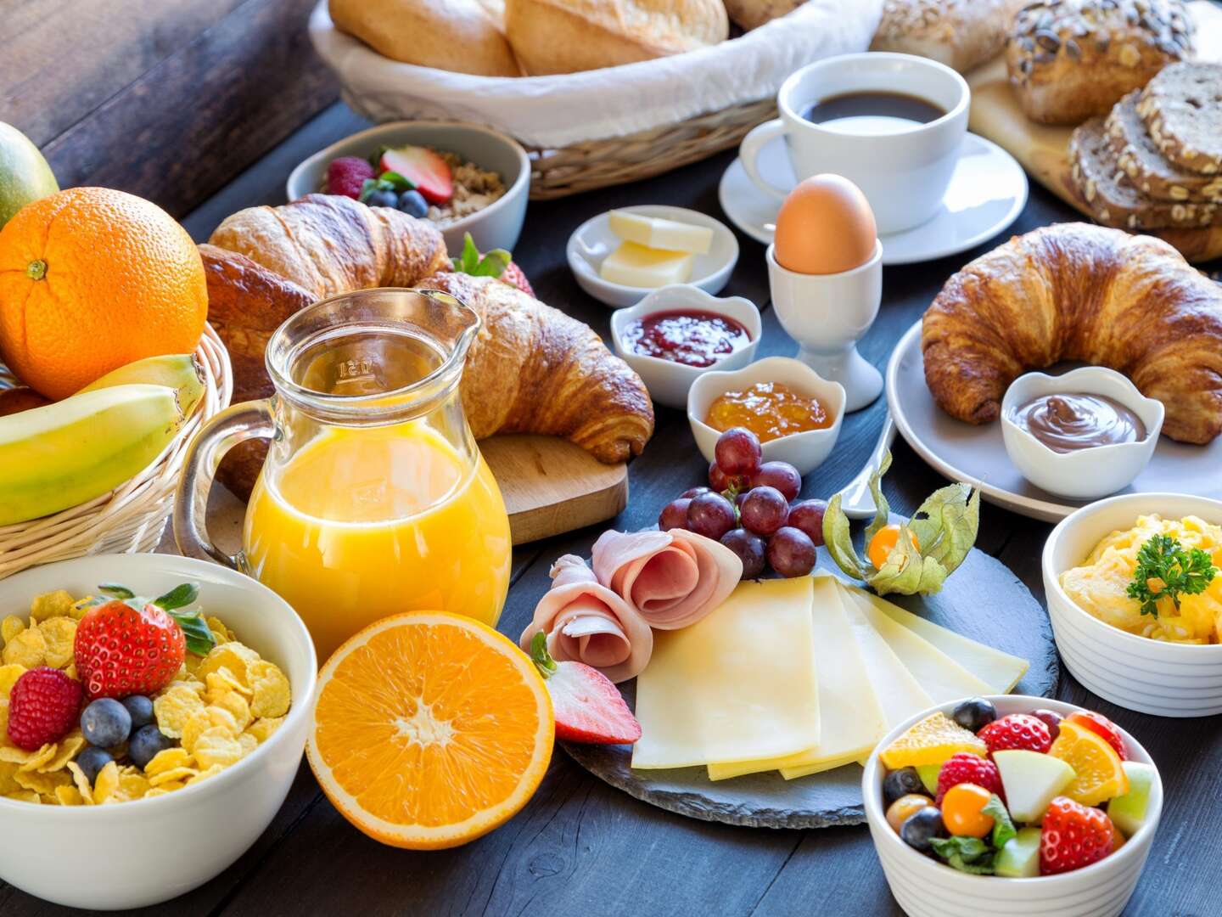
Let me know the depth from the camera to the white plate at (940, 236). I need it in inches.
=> I'd say 38.7 inches.
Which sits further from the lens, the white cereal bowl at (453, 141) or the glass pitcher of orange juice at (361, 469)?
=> The white cereal bowl is further away.
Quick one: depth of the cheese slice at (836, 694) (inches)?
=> I'd estimate 28.5 inches.
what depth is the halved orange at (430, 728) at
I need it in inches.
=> 26.6 inches or so.
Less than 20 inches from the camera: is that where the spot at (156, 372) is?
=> No
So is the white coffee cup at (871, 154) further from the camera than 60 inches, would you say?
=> No
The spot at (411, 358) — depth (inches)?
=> I'd estimate 28.3 inches.
